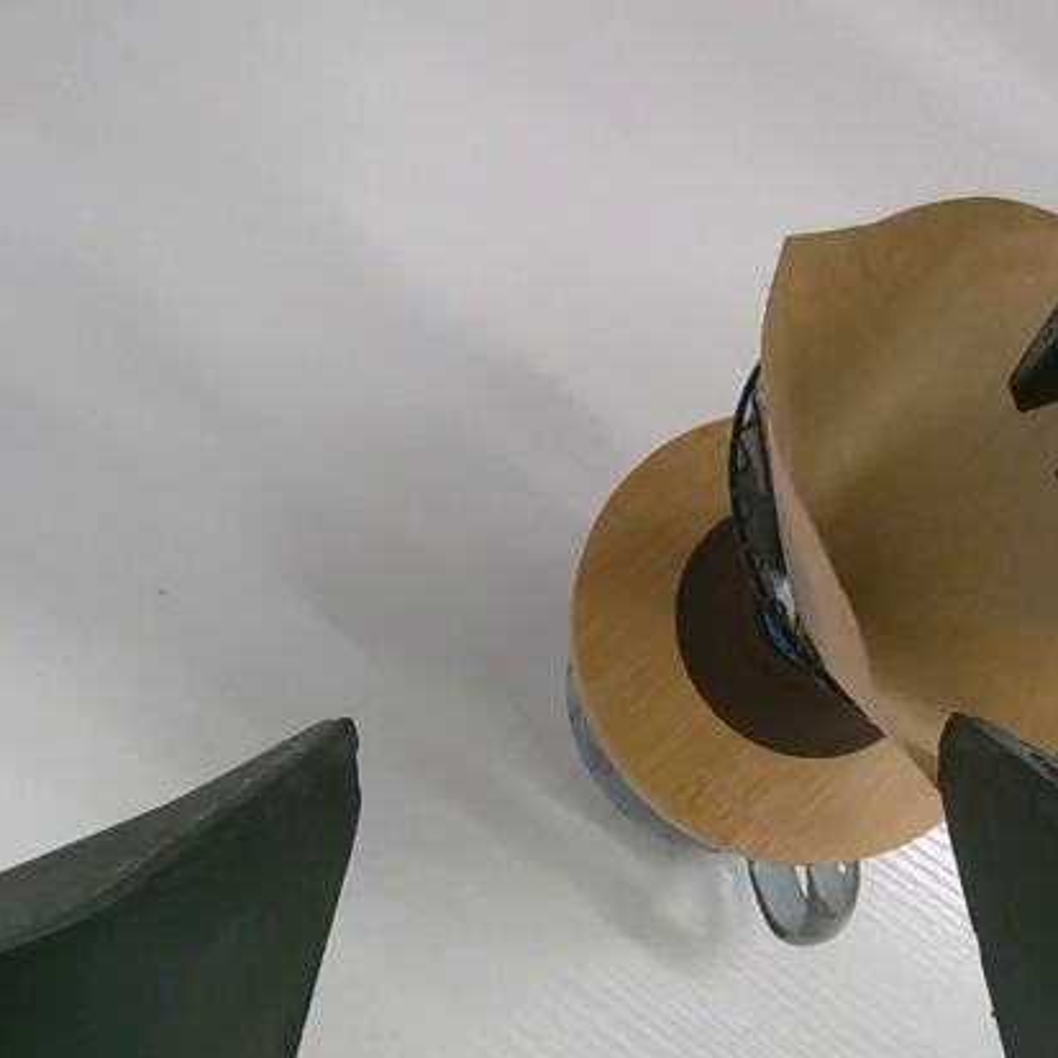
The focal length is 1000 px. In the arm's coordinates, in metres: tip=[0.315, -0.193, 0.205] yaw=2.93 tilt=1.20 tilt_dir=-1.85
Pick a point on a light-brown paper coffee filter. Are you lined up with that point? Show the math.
Light-brown paper coffee filter: pixel (961, 587)
Going straight down, the gripper lands at: (560, 852)
Gap right in the image: about 0.068 m
Gap up in the image: about 0.038 m
Image right, in the arm's axes = (cos(yaw), sin(yaw)) = (cos(2.93), sin(2.93)) = (-0.978, 0.210)
Image up, in the arm's axes = (-sin(yaw), cos(yaw)) = (-0.210, -0.978)
Move = gap right * image right + gap up * image up = 0.068 * (-0.978, 0.210) + 0.038 * (-0.210, -0.978) = (-0.074, -0.023) m
Target = tip + move = (0.315, -0.193) + (-0.074, -0.023) = (0.241, -0.216) m
Length of the move = sqrt((-0.074)^2 + (-0.023)^2) = 0.077 m
Lined up (within 0.02 m)? 0.077 >= 0.02, so no
